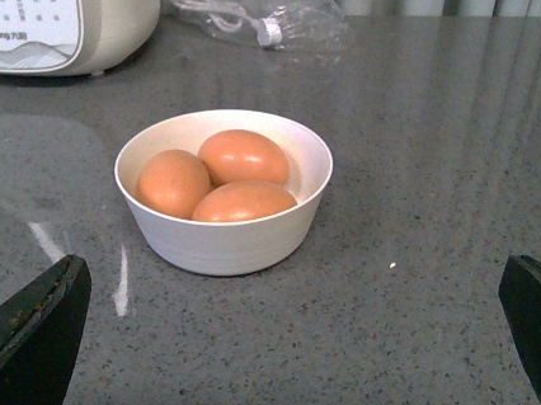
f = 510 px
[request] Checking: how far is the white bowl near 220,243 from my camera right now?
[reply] Looks like 23.8 centimetres.
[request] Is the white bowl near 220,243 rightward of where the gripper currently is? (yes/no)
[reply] no
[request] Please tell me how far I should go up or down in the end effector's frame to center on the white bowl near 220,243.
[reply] Move 8.5 centimetres down.
